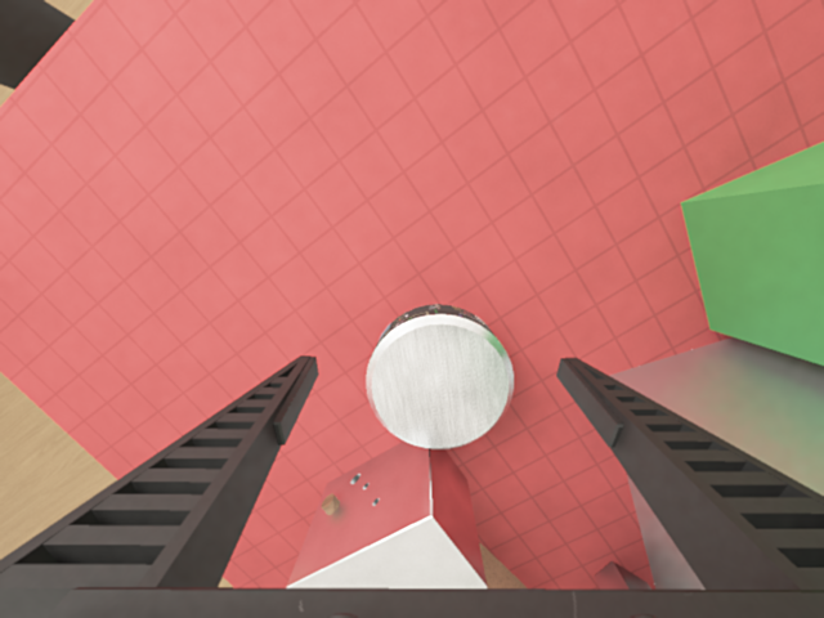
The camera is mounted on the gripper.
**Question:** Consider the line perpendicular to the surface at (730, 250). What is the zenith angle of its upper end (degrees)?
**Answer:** 90

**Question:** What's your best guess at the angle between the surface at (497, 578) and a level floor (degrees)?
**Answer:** 90

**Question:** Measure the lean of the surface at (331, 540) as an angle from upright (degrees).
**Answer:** 0

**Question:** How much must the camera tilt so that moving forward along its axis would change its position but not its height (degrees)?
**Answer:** 76

